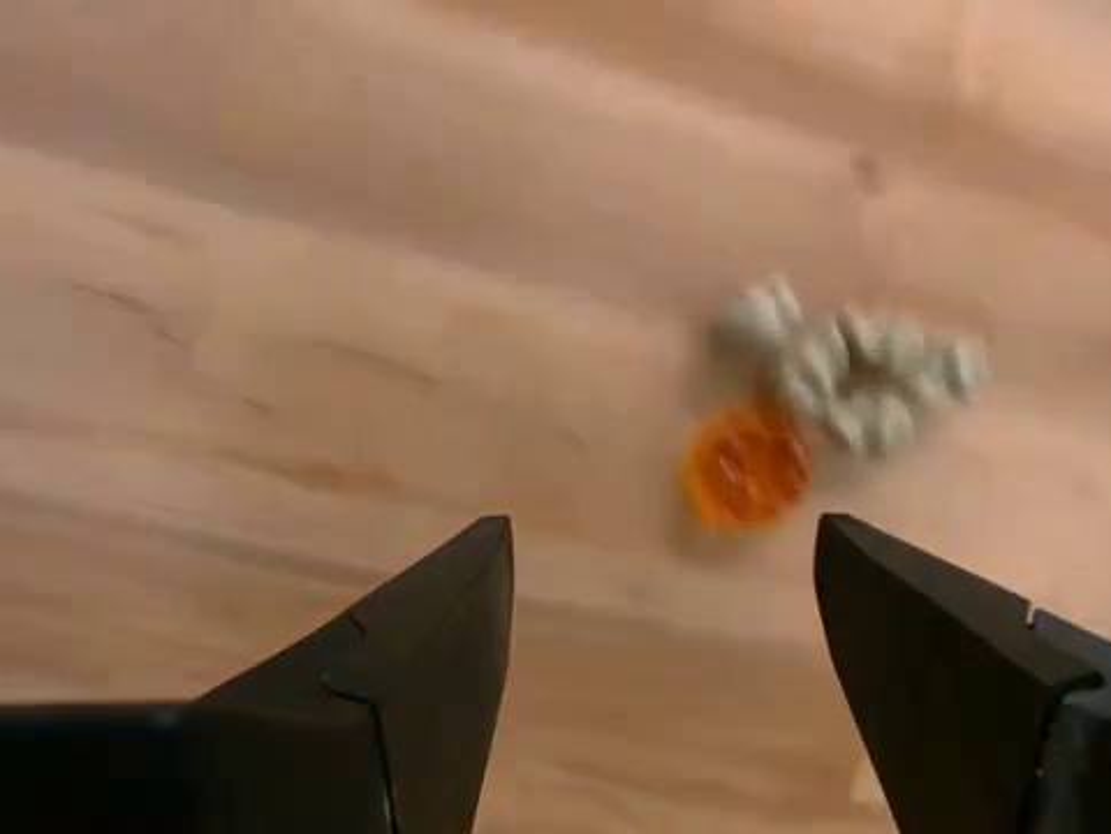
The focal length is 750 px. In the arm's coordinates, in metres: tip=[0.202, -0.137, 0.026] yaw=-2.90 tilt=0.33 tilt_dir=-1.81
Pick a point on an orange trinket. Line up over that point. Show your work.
Orange trinket: at (746, 466)
Going straight down, the gripper lands at: (629, 497)
Error right in the image ≈ 0.023 m
Error up in the image ≈ 0.006 m
Image right, in the arm's axes = (cos(yaw), sin(yaw)) = (cos(-2.90), sin(-2.90)) = (-0.971, -0.239)
Image up, in the arm's axes = (-sin(yaw), cos(yaw)) = (0.239, -0.971)
Move = error right × image right + error up × image up = 0.023 × (-0.971, -0.239) + 0.006 × (0.239, -0.971) = (-0.021, -0.011) m
New position = tip + move = (0.202, -0.137) + (-0.021, -0.011) = (0.181, -0.148) m
Distance to move = √((-0.021)² + (-0.011)²) = 0.024 m
Lined up already (within 0.02 m)? 0.024 ≥ 0.02, so no
